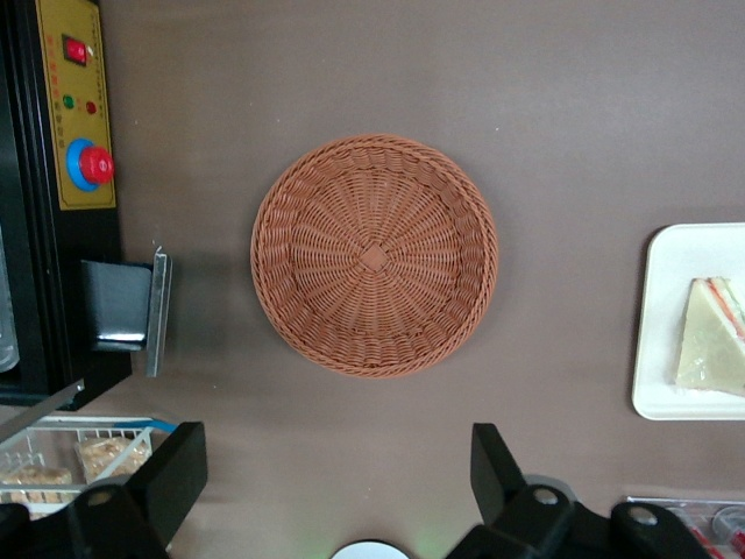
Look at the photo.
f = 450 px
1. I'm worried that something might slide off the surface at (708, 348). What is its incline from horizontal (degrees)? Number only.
36
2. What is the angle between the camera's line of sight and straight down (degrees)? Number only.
14
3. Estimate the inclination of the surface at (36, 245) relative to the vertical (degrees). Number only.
22
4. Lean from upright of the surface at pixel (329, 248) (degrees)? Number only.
88
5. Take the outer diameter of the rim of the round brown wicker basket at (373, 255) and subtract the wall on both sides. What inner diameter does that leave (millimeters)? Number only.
273
